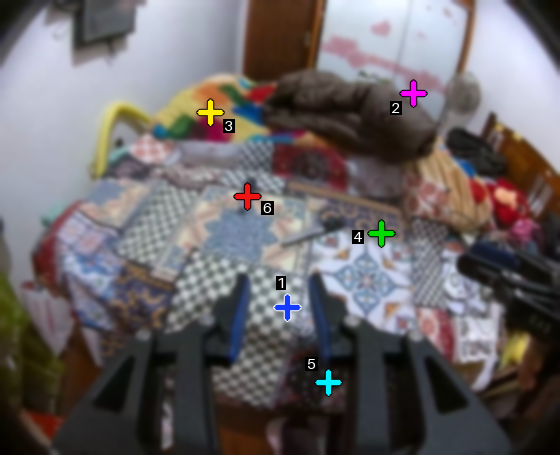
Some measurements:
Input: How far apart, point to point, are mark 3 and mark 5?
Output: 0.806 m.
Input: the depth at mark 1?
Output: 0.297 m.
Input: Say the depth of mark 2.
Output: 1.570 m.
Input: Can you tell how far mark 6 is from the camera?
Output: 0.419 m.
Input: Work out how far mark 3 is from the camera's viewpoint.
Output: 0.642 m.
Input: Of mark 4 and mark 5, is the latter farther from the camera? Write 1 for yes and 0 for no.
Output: 0
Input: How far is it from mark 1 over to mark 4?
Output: 0.251 m.
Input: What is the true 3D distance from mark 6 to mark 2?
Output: 2.250 m.
